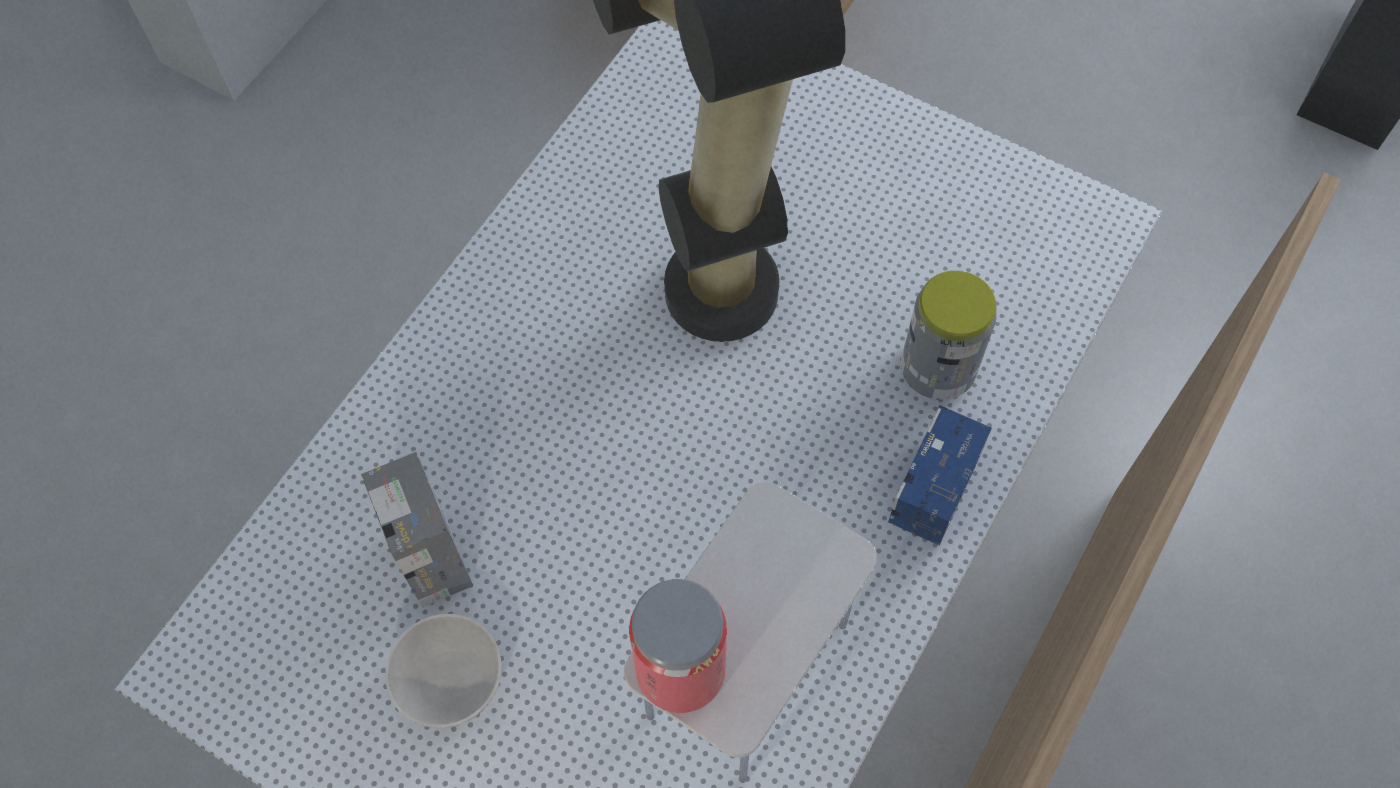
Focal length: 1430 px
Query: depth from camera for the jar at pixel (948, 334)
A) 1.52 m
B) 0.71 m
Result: A
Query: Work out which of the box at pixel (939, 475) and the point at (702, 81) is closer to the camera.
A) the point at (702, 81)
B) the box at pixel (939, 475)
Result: A
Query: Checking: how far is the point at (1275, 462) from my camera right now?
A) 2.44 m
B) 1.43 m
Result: A
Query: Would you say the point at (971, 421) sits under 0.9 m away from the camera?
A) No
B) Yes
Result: A
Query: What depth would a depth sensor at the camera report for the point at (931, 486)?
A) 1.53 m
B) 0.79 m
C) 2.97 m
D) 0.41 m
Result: A
